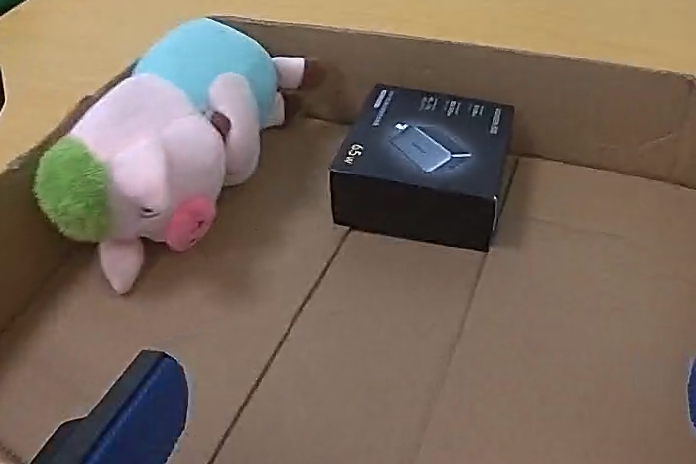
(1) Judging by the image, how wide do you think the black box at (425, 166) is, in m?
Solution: Best guess: 0.096 meters.
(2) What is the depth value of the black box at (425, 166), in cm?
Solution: Around 34.1 centimeters.
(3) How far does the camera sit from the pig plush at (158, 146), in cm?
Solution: 28.0 centimeters from the camera.
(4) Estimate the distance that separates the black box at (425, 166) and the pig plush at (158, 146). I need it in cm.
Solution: That's roughly 14.6 centimeters.
